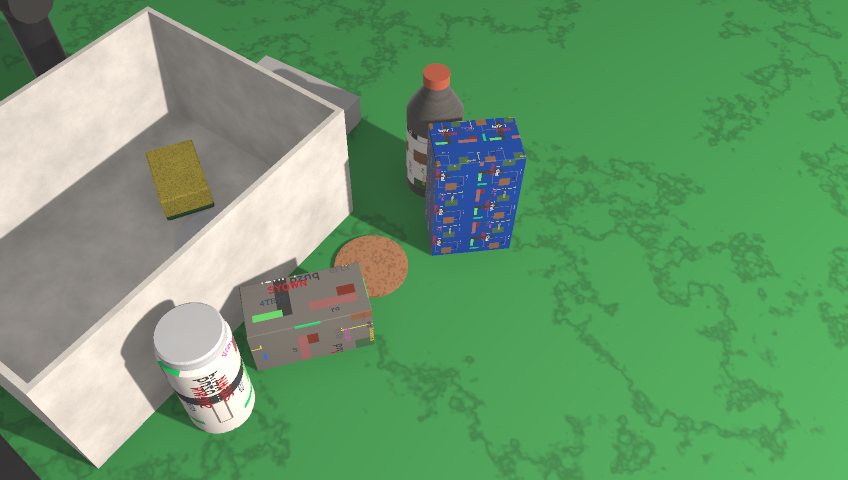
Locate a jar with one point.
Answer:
(204, 366)

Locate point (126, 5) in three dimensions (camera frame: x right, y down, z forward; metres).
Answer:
(-0.467, -0.368, 1.150)

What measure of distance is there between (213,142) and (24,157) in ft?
0.751

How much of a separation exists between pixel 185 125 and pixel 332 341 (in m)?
0.410

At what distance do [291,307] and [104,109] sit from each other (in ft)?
1.210

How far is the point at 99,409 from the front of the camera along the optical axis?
0.670m

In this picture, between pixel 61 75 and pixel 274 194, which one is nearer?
pixel 274 194

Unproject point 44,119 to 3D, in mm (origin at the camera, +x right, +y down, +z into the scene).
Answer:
(-426, -135, 823)

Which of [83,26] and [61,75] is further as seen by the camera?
[83,26]

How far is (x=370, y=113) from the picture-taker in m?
1.017

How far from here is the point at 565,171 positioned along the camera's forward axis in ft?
3.149

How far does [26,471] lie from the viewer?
70.0 cm

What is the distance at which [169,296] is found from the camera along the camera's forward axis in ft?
2.220

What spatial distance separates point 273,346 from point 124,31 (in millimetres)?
418

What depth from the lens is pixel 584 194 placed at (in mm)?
937

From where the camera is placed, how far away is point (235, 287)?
2.516 feet

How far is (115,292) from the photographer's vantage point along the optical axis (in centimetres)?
83.2

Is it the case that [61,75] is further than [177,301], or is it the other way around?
[61,75]
